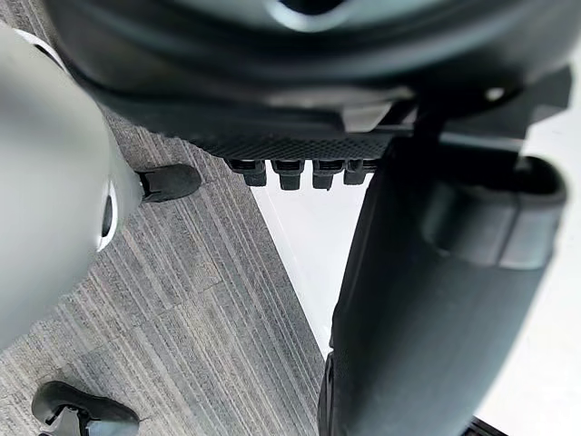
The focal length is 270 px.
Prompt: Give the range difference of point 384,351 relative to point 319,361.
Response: -717 mm

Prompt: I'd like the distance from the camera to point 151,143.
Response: 572 mm

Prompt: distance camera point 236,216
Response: 655 mm

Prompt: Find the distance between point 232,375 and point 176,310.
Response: 222 mm

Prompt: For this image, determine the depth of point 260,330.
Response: 693 mm

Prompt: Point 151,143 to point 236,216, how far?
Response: 233 mm

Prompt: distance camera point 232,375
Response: 670 mm

